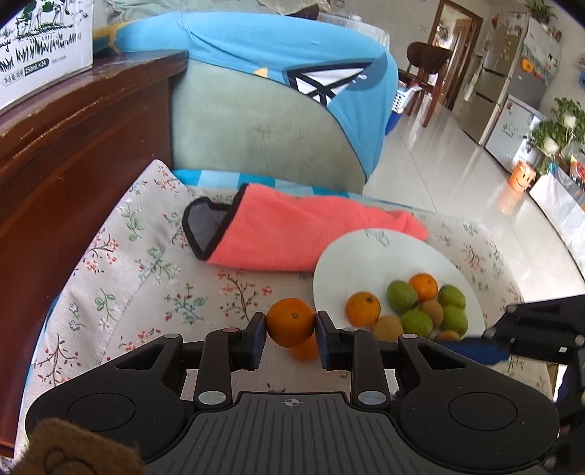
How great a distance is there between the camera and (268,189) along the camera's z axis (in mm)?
327

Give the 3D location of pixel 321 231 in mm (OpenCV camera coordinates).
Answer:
(31, -23, 292)

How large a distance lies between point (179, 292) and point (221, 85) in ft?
0.917

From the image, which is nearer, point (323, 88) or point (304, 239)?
point (304, 239)

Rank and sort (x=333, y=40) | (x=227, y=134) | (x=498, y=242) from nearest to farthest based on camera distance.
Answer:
(x=333, y=40) → (x=227, y=134) → (x=498, y=242)

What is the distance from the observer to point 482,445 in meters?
0.036

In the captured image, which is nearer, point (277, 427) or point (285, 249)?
point (277, 427)

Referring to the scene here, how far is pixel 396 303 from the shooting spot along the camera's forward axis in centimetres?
24.8

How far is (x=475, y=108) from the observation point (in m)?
2.415

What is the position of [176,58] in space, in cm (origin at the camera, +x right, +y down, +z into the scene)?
(-14.8, -24.5, 25.7)

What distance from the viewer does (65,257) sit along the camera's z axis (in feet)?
0.590

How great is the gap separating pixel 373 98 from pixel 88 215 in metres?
0.364

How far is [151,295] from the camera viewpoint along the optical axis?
0.747 ft

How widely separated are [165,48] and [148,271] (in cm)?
31.1

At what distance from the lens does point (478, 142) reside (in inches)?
93.82

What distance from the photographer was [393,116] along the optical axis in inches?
59.52

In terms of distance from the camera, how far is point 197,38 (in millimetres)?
268

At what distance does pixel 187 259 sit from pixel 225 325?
3.44 inches

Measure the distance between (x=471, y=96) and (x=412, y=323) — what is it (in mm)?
3724

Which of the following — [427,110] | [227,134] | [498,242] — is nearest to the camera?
[227,134]

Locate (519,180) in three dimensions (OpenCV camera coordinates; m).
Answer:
(1.923, -0.610, 1.660)

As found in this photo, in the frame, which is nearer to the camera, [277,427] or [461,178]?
[277,427]

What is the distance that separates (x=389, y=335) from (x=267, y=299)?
0.114 metres
